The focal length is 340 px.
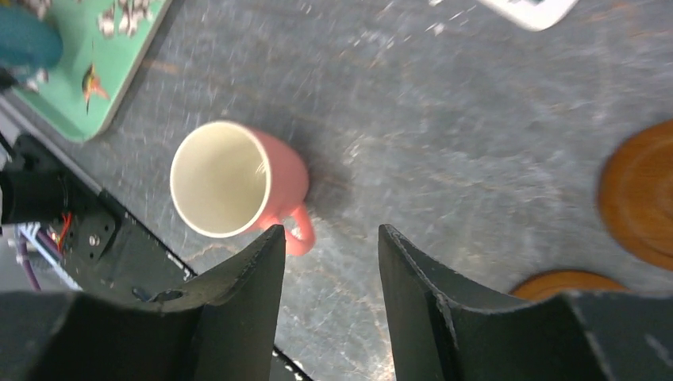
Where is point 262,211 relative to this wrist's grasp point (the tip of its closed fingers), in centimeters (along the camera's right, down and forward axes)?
(-4.7, -0.4, 8.1)

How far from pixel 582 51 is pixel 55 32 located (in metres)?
0.566

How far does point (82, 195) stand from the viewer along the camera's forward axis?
0.405m

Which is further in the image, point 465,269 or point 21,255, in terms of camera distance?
point 21,255

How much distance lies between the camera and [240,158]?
29.4 centimetres

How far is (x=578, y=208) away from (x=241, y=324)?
280 millimetres

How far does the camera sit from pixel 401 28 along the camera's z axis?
0.302 meters

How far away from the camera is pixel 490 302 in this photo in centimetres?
6.6

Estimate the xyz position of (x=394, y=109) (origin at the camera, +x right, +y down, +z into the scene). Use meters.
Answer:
(0.053, -0.073, 0.304)

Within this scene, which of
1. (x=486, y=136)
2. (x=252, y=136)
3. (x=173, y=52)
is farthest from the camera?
(x=173, y=52)

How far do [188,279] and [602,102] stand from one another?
412 millimetres

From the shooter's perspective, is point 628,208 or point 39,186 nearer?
point 628,208

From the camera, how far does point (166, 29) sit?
14.91 inches

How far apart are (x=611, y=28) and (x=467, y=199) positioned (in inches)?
6.49

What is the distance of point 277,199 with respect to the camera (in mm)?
242

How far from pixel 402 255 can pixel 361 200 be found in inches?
8.29

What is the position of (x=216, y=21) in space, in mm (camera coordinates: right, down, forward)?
(-125, -180, 359)

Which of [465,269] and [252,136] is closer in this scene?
[252,136]

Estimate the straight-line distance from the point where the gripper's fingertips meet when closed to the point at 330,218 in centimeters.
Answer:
17.3

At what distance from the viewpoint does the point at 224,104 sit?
0.356 meters

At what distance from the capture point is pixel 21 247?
44.1cm

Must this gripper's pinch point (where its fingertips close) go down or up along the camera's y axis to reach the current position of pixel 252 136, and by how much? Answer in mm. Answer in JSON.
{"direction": "up", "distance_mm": 54}

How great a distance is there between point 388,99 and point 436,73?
45mm

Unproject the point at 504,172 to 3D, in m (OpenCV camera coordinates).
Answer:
(0.138, -0.016, 0.278)

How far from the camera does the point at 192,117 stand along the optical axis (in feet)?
1.209

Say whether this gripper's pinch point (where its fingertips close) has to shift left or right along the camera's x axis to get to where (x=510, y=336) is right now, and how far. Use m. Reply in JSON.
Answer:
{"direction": "right", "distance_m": 0.024}

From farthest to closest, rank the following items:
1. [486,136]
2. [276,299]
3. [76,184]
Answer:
[76,184], [486,136], [276,299]
